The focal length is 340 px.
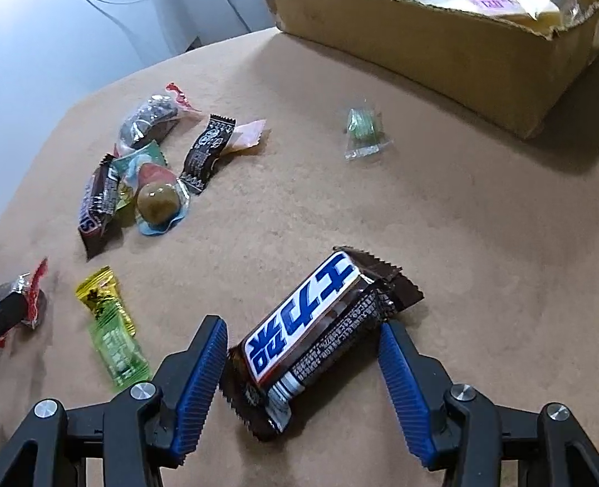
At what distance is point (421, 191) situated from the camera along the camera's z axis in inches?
5.97

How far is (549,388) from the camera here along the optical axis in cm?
9.2

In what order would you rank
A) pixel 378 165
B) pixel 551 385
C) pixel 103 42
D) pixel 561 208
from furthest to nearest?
pixel 103 42 → pixel 378 165 → pixel 561 208 → pixel 551 385

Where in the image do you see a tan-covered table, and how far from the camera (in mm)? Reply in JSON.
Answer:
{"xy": [548, 276], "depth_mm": 112}

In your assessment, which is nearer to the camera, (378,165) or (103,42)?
(378,165)

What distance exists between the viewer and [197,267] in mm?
172

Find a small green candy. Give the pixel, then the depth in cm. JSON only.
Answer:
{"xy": [364, 131], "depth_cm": 17.3}

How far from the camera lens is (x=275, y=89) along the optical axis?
230 mm

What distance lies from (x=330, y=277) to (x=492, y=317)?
6.5 cm

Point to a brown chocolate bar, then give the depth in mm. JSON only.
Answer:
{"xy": [320, 332], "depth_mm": 112}

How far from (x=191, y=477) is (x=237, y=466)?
2.4cm

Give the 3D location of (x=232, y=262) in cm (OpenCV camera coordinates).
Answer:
(-3.3, 0.9, 16.6)

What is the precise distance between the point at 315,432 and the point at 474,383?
61 millimetres

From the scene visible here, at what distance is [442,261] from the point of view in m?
0.132

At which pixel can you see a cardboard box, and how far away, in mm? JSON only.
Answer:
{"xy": [453, 37], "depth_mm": 127}

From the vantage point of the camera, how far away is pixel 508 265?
0.121 m

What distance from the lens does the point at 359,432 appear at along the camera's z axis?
0.361 ft

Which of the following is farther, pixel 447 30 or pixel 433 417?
pixel 447 30

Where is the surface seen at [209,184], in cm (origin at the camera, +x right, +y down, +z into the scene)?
(-5.5, -3.6, 20.2)

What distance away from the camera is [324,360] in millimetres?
110

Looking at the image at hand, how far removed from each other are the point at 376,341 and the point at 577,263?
93mm
